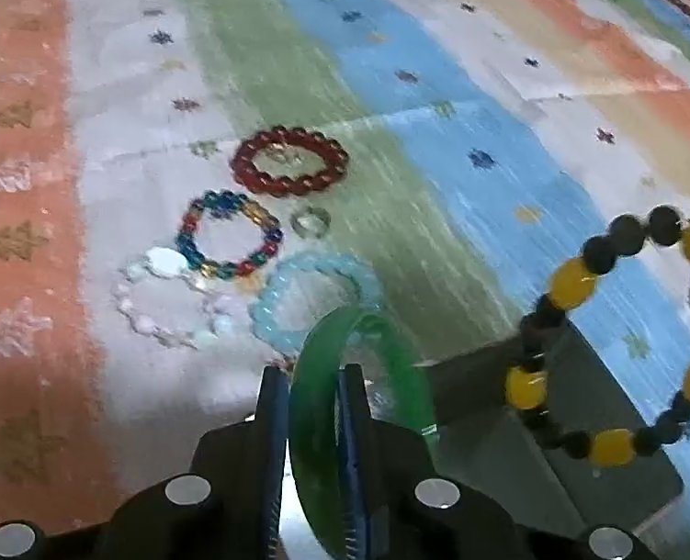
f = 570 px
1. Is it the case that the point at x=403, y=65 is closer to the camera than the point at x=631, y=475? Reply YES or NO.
NO
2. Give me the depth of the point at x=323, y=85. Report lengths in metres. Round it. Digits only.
0.43
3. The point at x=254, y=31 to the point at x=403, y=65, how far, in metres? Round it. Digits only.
0.14
